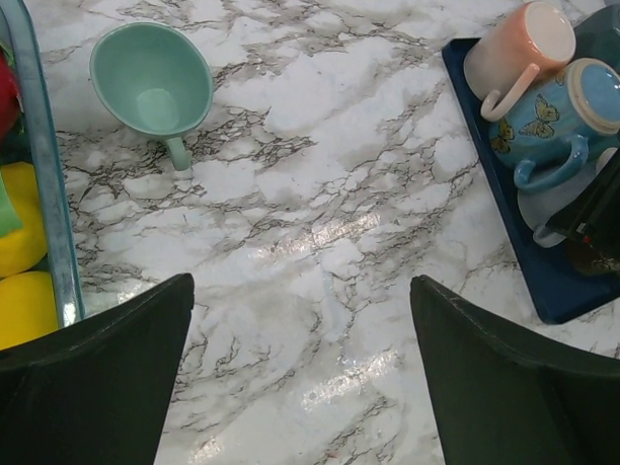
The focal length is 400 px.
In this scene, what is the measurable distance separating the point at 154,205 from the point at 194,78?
0.113 metres

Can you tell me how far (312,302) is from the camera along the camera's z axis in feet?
1.225

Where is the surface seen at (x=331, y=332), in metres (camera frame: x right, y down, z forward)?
(0.021, 0.094, 0.373)

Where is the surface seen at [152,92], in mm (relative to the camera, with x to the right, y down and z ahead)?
(-142, -126, 359)

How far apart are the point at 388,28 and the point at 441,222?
238 mm

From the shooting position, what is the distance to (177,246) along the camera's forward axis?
347 mm

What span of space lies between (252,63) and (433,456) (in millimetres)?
429

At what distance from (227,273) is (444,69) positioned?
0.358 metres

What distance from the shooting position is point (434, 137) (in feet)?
1.493

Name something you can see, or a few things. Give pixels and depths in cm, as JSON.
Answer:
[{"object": "marble bench", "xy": [325, 239], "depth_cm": 39.0}]

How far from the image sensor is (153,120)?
35.8 cm

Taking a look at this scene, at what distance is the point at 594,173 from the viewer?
1.291 ft

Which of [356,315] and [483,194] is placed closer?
[356,315]

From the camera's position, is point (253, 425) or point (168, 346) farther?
point (253, 425)

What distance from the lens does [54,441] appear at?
73 millimetres

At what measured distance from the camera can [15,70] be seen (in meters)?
0.260

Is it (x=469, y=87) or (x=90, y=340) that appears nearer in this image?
(x=90, y=340)

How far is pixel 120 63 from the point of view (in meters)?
0.324
